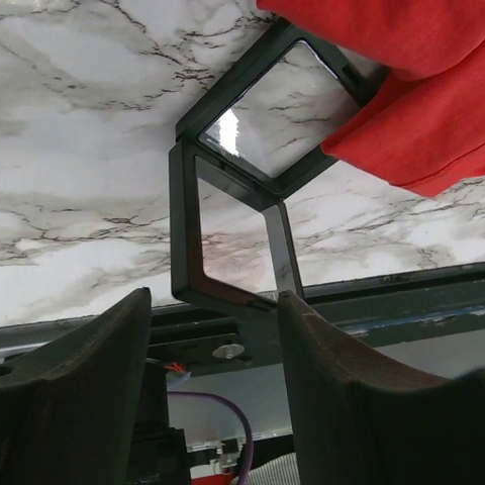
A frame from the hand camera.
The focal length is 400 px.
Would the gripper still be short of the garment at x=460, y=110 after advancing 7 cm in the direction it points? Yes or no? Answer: No
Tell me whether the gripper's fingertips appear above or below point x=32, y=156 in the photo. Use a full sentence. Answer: The gripper's fingertips appear below point x=32, y=156 in the photo.
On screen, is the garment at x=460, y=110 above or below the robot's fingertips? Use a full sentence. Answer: The garment at x=460, y=110 appears above the robot's fingertips in the picture.
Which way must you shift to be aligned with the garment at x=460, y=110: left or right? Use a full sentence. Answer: To center on the garment at x=460, y=110, the arm must translate right.
